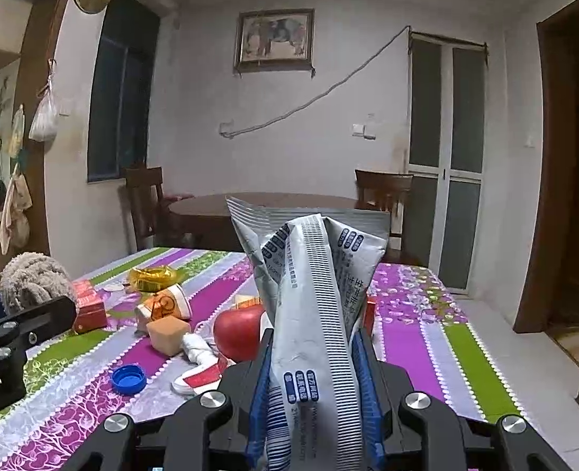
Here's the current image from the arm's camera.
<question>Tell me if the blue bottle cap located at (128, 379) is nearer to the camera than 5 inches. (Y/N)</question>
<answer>N</answer>
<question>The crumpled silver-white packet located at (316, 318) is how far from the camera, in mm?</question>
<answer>Approximately 103 millimetres</answer>
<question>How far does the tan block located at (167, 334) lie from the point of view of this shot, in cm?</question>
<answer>Approximately 33.8 centimetres</answer>
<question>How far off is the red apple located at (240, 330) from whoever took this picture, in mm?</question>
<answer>Approximately 311 millimetres</answer>
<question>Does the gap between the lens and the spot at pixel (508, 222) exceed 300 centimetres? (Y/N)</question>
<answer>N</answer>
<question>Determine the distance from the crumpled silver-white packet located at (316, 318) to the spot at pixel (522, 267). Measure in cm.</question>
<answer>Approximately 224.9 centimetres</answer>
